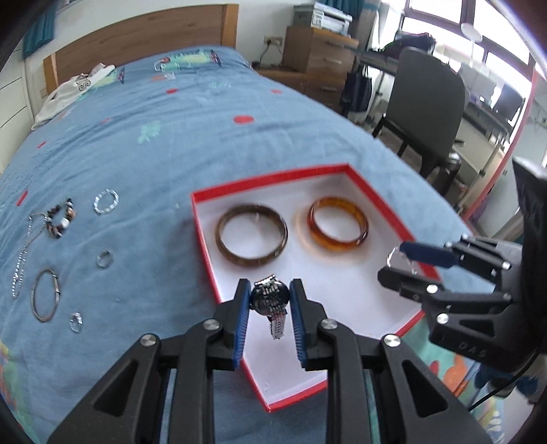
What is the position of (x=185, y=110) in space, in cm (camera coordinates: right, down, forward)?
(-20.7, -28.9, 41.9)

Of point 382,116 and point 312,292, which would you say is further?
point 382,116

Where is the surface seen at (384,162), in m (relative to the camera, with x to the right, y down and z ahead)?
(0.220, -0.132, 0.352)

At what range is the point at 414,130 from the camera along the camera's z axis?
738mm

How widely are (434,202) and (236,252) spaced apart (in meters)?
0.356

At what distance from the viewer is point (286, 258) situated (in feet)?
0.688

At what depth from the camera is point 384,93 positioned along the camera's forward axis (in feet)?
4.310

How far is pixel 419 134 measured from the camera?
72.2 cm

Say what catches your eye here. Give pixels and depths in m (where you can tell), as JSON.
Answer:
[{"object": "dark brown bangle", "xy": [251, 236]}, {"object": "thin bangle", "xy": [44, 299]}, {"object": "red-rimmed white box", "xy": [401, 228], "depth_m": 0.206}, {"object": "chain necklace", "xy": [22, 260]}, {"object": "beaded bracelet", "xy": [64, 221]}, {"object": "silver watch", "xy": [270, 299], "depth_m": 0.112}]

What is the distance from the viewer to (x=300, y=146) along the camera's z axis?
0.339m

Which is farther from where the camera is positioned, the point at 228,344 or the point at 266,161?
the point at 266,161

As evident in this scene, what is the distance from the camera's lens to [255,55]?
130.9 cm

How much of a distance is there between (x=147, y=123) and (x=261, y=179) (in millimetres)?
360

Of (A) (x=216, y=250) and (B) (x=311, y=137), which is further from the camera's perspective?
(B) (x=311, y=137)

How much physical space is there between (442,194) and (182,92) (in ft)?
4.882

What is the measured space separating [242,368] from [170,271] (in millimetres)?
108

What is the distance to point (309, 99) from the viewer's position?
23.09 inches

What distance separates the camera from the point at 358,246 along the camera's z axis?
0.738ft
